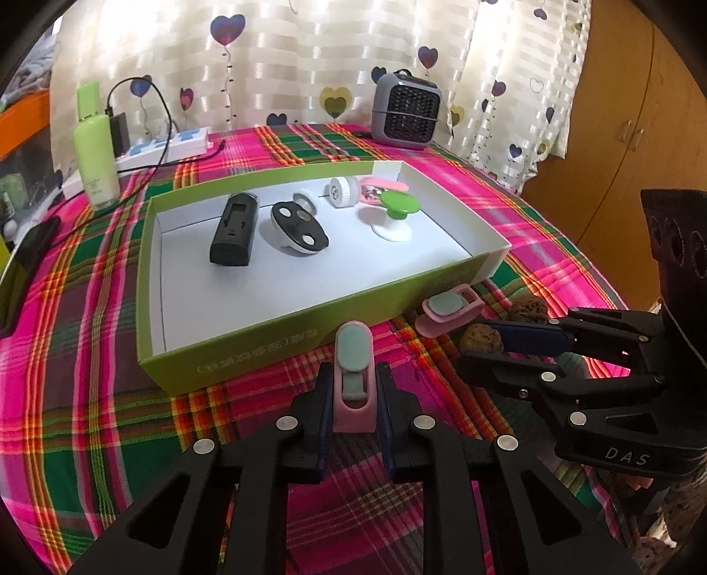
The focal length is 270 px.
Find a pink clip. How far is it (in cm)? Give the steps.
Location: (359, 418)
Endpoints: (334, 376), (375, 377)
Apparent span = √((375 - 334)² + (377 - 376)²) = 41 px
Actual span ≈ 1.7 cm
Distance = focal length · actual span / apparent span = 270 · 1.7 / 41 = 11.2 cm
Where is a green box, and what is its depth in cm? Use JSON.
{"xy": [210, 324], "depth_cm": 13.7}
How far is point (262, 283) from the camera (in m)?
0.163
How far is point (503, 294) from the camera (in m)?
0.196
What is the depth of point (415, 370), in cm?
14.2
